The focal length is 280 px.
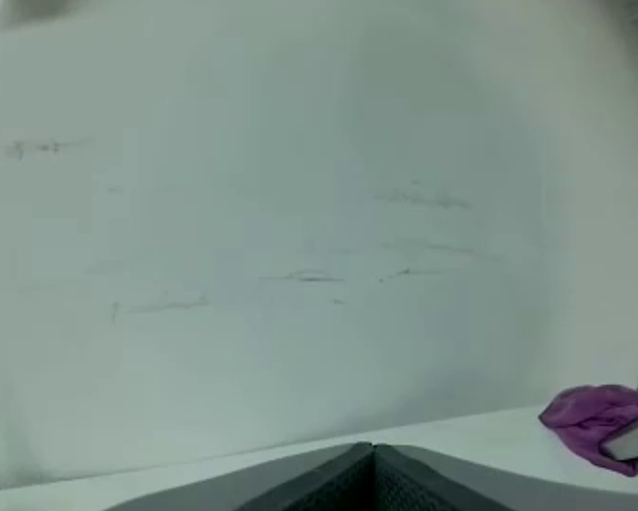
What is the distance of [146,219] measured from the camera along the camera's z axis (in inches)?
9.53

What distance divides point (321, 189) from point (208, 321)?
0.543 ft

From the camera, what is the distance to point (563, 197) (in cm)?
41.6

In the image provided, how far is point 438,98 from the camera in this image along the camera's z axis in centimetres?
33.1

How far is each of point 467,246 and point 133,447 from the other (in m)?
0.445

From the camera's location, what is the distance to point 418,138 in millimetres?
320

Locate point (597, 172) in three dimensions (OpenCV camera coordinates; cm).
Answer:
(61.9, -22.3, 46.9)

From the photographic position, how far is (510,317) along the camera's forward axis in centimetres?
36.5

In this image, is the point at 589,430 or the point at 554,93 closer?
the point at 589,430

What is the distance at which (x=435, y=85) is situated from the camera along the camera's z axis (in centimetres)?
32.9

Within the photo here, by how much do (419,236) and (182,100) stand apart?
11.09 inches

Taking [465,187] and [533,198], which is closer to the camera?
[465,187]

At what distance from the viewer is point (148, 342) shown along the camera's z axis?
23.8cm

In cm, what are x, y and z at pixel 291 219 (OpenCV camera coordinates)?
(-2.6, -3.5, 27.8)

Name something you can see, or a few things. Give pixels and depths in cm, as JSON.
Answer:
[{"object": "wall", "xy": [329, 112], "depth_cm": 29.0}]

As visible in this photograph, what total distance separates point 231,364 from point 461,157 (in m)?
0.365

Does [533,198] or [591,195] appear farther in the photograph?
[591,195]

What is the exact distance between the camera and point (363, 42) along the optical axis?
301 mm
